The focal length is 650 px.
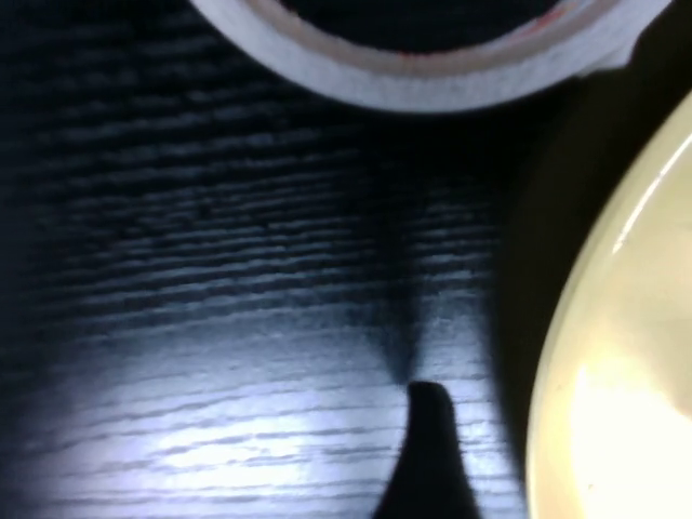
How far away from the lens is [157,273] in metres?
0.131

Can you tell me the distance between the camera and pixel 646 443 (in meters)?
0.133

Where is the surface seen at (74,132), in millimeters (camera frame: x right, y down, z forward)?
(-51, -26, 125)

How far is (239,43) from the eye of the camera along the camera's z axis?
0.103 m

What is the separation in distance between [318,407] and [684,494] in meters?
0.078

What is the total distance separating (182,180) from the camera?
12.6cm

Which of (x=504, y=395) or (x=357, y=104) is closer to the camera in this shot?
(x=357, y=104)

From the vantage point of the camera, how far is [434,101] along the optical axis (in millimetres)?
105

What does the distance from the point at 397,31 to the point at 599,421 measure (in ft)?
0.280

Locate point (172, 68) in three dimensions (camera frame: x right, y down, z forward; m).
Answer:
(-0.031, -0.037, 0.121)

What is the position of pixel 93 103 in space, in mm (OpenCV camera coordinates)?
(-46, -31, 123)

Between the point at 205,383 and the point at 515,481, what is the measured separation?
0.069 meters

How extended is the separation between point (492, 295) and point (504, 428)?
0.030 m

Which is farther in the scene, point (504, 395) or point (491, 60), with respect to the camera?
point (504, 395)

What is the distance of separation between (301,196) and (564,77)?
0.167 ft

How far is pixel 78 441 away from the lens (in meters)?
0.142

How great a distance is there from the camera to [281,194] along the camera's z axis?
0.126 m

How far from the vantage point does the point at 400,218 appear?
12.6 cm

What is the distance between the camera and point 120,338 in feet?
0.444

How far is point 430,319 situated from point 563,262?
0.091ft
